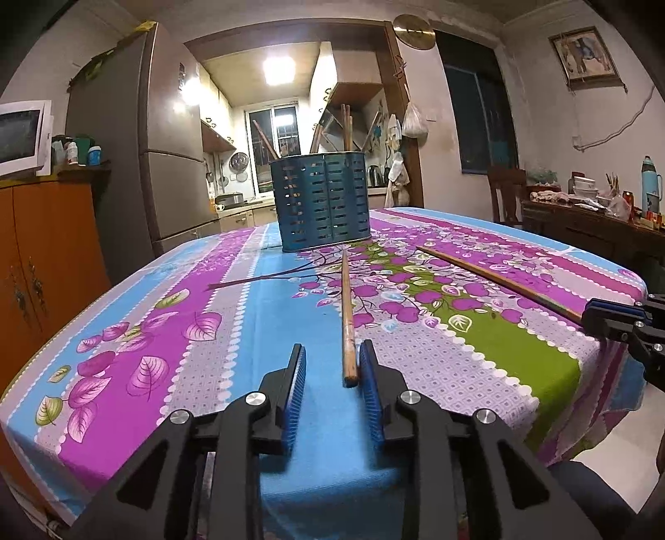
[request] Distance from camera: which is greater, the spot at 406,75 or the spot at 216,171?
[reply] the spot at 216,171
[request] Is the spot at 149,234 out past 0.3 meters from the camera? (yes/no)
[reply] yes
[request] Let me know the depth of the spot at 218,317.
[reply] roughly 0.199 meters
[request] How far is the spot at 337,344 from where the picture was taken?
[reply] roughly 0.148 meters
